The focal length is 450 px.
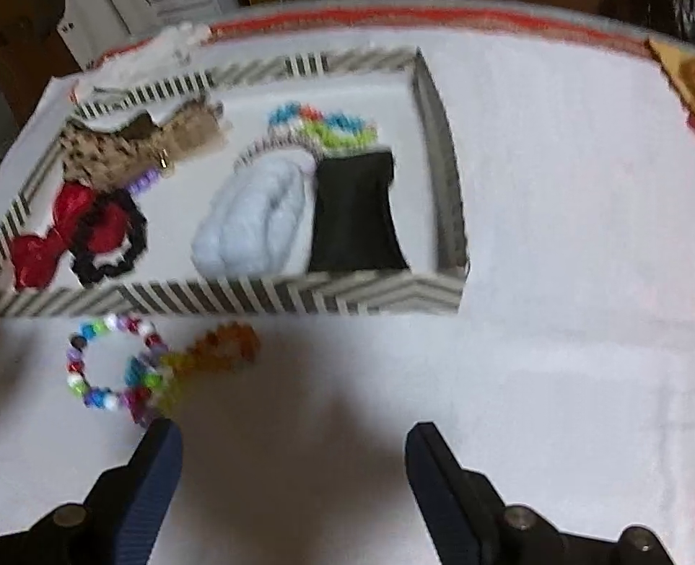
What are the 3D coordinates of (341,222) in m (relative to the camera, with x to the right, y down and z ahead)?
(-0.003, -0.031, 0.229)

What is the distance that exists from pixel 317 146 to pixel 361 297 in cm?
14.3

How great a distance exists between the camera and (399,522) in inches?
6.79

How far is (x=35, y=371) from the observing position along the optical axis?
0.23 meters

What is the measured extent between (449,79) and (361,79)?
0.273 feet

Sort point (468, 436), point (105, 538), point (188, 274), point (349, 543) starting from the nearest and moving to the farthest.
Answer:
point (105, 538), point (349, 543), point (468, 436), point (188, 274)

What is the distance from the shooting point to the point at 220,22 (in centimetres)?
51.4

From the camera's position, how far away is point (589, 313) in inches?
8.71

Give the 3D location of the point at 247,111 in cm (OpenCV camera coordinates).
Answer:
(-8.1, -14.8, 35.3)

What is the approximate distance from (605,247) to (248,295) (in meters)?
0.22

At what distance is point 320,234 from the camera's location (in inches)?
9.22

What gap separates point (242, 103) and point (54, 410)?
11.43 inches

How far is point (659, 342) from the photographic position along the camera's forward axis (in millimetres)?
206

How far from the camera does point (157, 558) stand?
0.545ft

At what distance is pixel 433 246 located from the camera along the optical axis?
25.3 cm

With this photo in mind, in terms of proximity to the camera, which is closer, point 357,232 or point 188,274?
point 357,232

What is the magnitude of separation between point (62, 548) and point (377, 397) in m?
0.17

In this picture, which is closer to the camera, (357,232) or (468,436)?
(468,436)

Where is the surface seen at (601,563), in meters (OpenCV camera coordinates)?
(0.053, 0.053, 0.064)

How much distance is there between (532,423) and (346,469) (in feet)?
0.30

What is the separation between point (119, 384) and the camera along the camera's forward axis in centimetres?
22.1

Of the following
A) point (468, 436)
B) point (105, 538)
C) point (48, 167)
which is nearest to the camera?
point (105, 538)

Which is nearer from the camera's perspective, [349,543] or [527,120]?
[349,543]
